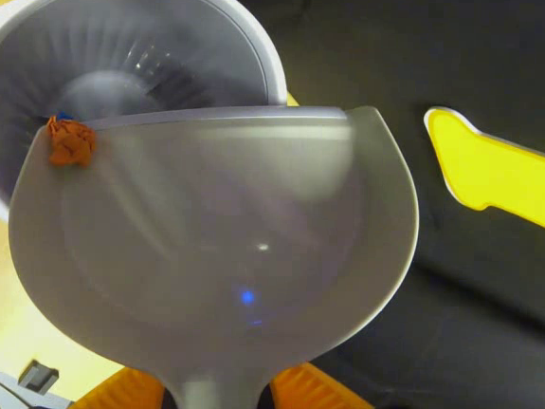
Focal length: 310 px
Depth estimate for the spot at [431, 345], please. I'd say 51.7 centimetres.
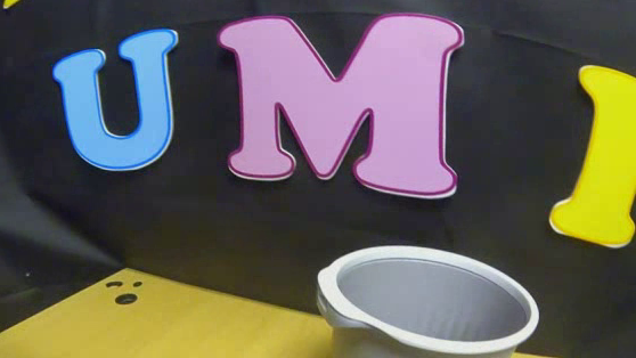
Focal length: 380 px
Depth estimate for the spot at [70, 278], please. I'd say 74.5 centimetres.
